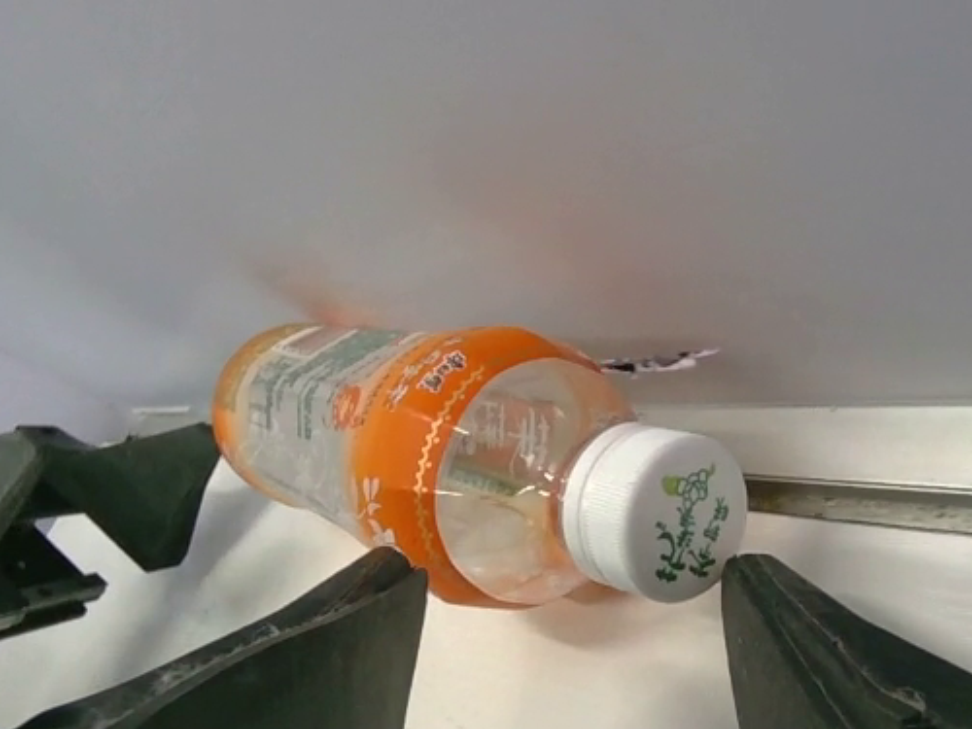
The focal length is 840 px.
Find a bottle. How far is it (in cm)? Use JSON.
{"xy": [459, 442], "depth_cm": 15.7}
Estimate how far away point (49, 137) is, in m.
0.255
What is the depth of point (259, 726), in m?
0.079
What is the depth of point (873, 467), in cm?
17.9
